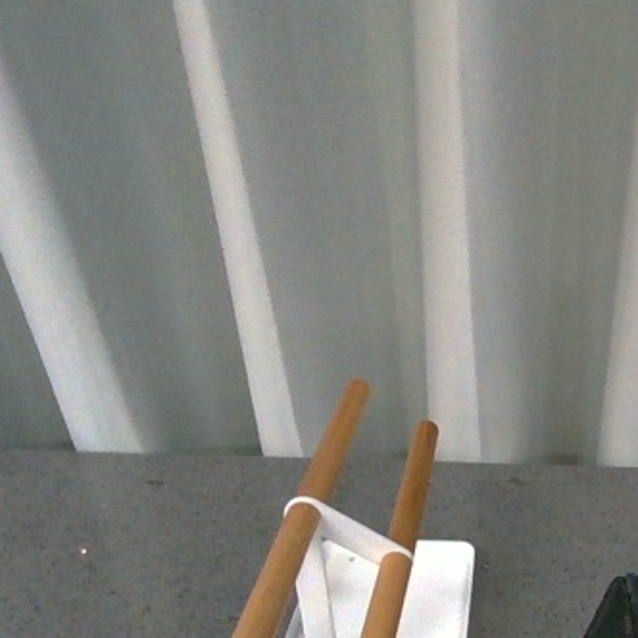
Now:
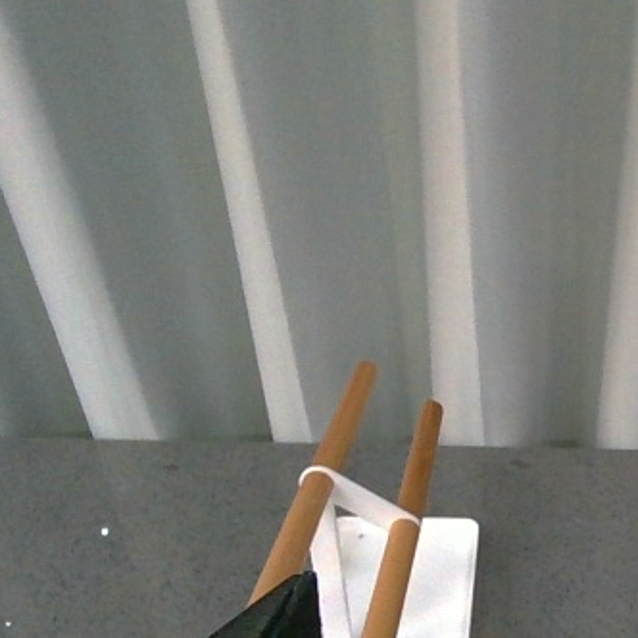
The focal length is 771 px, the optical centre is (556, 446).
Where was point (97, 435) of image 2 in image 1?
[79, 447]
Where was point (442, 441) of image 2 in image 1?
[438, 458]
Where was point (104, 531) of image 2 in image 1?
[83, 551]
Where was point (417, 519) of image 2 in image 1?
[409, 551]
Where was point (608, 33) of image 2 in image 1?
[614, 37]
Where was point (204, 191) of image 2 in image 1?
[191, 196]
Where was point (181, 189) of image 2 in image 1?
[167, 194]
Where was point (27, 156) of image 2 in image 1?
[4, 159]
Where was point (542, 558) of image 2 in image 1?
[541, 584]
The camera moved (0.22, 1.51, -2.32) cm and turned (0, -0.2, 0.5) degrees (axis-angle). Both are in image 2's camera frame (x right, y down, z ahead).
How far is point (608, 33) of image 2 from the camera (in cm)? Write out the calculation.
Same point in image 1: (614, 37)
Lens distortion: small
Corrected for the turn = (614, 37) rotated by (0, 0.2, -0.5) degrees = (613, 36)
Shift in x = 613 - 608 = 5 px, too small to triangulate
Estimated depth ~ 52.4 cm
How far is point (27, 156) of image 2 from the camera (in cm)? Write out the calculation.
Same point in image 1: (4, 159)
Lens distortion: too large to triangulate
Estimated depth ~ 52.9 cm
